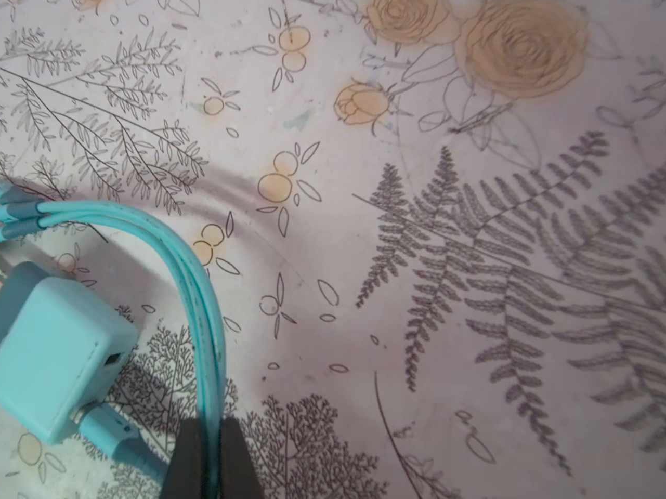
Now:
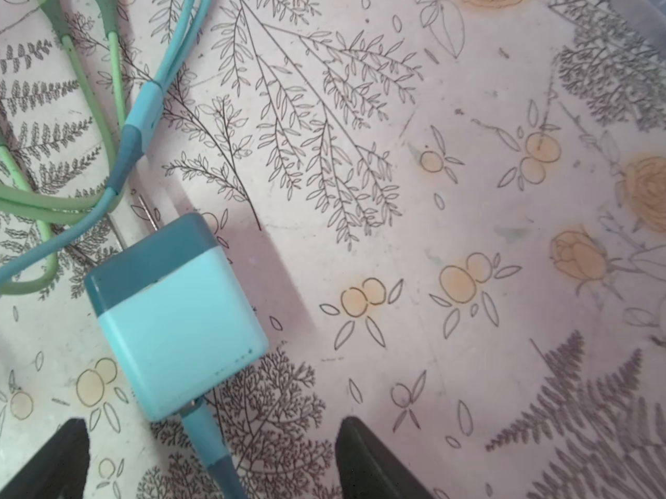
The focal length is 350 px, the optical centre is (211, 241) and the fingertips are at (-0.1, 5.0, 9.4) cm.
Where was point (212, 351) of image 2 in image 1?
[67, 362]
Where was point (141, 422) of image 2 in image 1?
[78, 453]
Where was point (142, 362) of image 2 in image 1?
[21, 403]
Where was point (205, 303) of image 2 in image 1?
[48, 327]
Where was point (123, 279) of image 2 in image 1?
out of view
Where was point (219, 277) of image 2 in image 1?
[52, 301]
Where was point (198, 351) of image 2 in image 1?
[58, 368]
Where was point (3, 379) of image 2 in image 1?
out of view
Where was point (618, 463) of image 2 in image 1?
[471, 251]
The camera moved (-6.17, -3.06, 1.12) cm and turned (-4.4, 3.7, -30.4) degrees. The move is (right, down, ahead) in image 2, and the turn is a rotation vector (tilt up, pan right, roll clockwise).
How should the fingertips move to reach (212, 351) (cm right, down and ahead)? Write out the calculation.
In image 1: (67, 362)
Lens distortion: small
Corrected for the turn = (67, 362) rotated by (4.4, -3.7, 30.4) degrees = (7, 241)
Shift in x = 7 − 212 = -205 px
Pixels from centre = 7 − 211 = -204 px
Depth = (focal length × move right − pixels from centre × move ahead) / shift = (350 × (-6.17) − (-204) × 1.12) / (-205) = (-2159.5 − (-228.48)) / (-205) = -1931.02 / (-205) = 9.4 cm
Right of the camera ≈ 0.0 cm
Down from the camera ≈ 2.8 cm
From the fingertips = (right, down, depth) − fingertips = (0.0, 2.8, 9.4) − (-0.1, 5.0, 9.4) = (0.1, -2.2, 0.0) cm
Between the fingers? no
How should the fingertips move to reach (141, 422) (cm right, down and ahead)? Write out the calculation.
In image 1: (78, 453)
Lens distortion: small
Corrected for the turn = (78, 453) rotated by (4.4, -3.7, 30.4) degrees = (-26, 325)
Shift in x = -26 − 141 = -167 px
Pixels from centre = -26 − 211 = -237 px
Depth = (focal length × move right − pixels from centre × move ahead) / shift = (350 × (-6.17) − (-237) × 1.12) / (-167) = (-2159.5 − (-265.44)) / (-167) = -1894.06 / (-167) = 11.3 cm
Right of the camera ≈ -2.3 cm
Down from the camera ≈ 5.5 cm
From the fingertips = (right, down, depth) − fingertips = (-2.3, 5.5, 11.3) − (-0.1, 5.0, 9.4) = (-2.2, 0.5, 1.9) cm
Between the fingers? no
